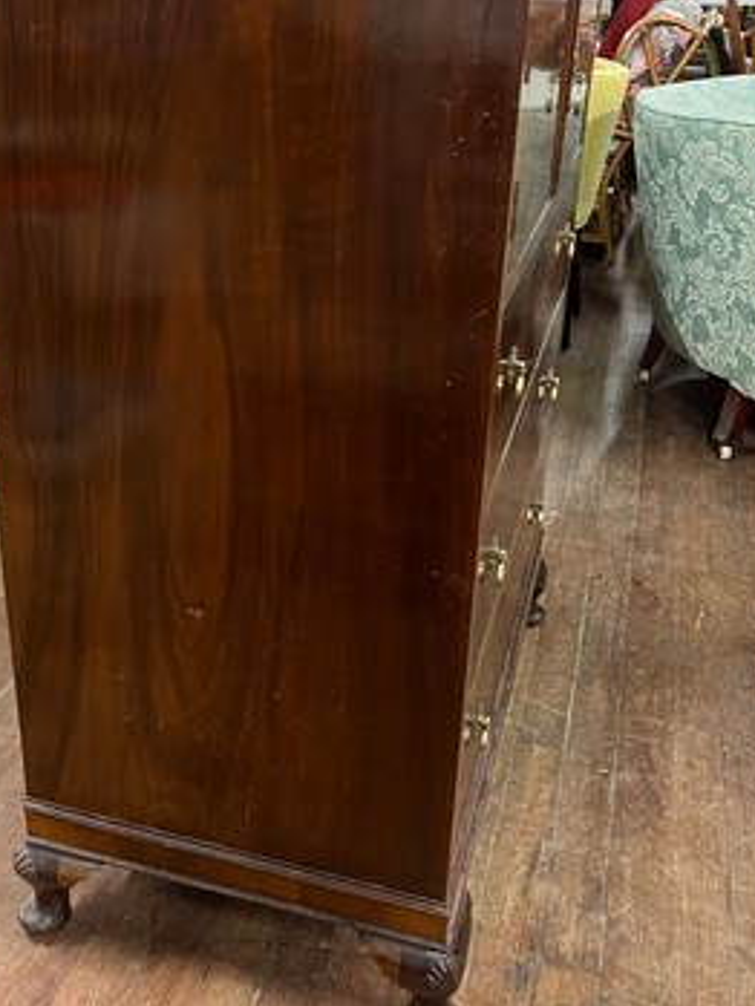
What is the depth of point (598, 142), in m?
2.31
